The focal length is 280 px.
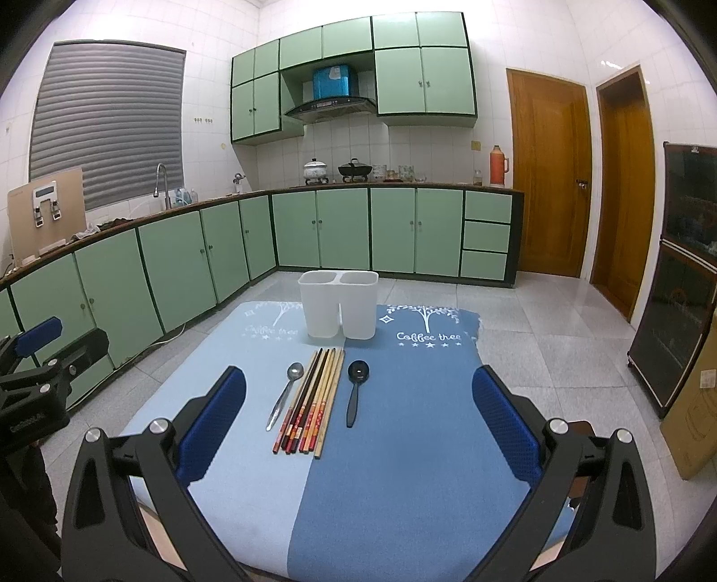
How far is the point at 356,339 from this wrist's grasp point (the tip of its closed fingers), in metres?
0.426

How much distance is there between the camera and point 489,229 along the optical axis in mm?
1876

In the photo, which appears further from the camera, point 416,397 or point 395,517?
point 416,397

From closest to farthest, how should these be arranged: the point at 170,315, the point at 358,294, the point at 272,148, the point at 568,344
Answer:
the point at 358,294 → the point at 568,344 → the point at 170,315 → the point at 272,148

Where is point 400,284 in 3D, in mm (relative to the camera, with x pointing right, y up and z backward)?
(321, 61, -2139)

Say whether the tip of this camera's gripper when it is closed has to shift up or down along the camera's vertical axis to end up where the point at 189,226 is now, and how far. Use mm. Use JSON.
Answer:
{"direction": "up", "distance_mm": 458}

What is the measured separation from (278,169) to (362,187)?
125.9cm

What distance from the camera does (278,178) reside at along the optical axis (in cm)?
275.8

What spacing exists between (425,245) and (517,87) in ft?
6.072

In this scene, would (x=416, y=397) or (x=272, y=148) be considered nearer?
(x=416, y=397)

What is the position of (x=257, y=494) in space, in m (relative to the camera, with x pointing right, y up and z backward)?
(-0.119, -0.236, -0.239)

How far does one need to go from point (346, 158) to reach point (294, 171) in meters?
0.596

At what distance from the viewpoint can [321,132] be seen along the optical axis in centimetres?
244.0

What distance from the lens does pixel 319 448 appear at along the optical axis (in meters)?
0.306

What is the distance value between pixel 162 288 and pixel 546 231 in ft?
10.342

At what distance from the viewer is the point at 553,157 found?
1865mm

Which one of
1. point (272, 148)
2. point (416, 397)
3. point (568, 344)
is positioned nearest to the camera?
point (416, 397)

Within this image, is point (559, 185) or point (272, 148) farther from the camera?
point (272, 148)

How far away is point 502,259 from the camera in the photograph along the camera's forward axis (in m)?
1.930

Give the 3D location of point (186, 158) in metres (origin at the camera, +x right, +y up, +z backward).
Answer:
(-1.510, 1.170, -1.835)

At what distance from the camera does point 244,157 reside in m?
2.552

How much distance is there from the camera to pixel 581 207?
193.7cm

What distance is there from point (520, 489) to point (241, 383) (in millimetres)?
332

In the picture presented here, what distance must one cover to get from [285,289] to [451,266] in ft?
4.378

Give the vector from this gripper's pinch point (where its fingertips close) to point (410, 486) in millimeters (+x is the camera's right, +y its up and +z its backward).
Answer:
(57, -186, -125)

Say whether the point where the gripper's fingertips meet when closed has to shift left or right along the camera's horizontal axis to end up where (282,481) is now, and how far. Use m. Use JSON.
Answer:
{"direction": "left", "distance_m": 0.094}

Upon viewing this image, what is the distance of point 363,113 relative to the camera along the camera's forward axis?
7.372ft
